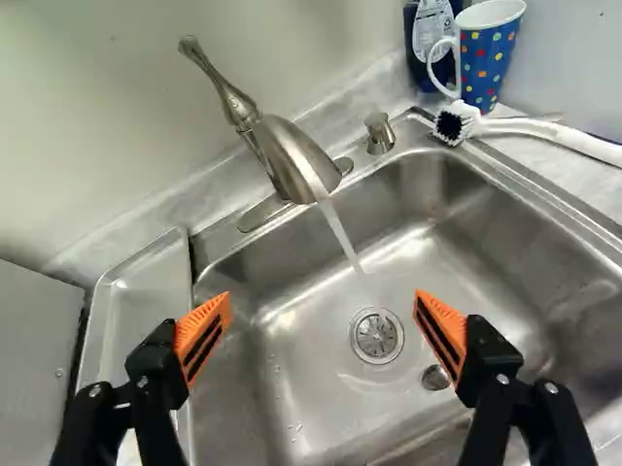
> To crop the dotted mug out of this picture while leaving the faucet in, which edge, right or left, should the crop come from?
right
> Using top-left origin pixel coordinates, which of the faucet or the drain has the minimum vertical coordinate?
the faucet
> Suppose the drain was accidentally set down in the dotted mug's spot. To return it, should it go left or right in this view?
left
